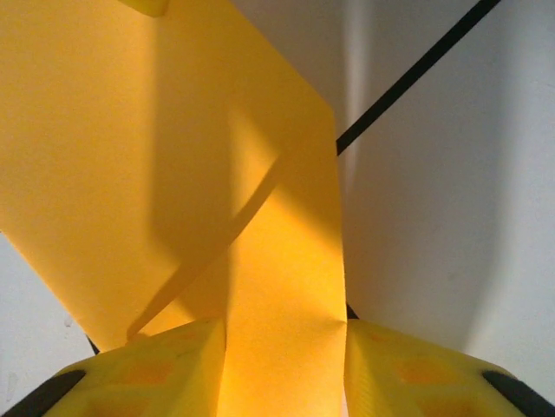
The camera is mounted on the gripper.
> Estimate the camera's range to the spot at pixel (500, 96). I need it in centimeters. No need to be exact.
8
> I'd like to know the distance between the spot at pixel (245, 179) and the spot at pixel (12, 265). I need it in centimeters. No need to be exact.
15
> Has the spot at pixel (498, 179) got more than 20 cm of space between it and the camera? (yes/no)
No.
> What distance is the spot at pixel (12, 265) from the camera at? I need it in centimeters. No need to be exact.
18
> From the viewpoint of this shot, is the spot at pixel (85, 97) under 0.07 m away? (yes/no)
No.
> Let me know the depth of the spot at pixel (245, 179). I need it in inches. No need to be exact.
4
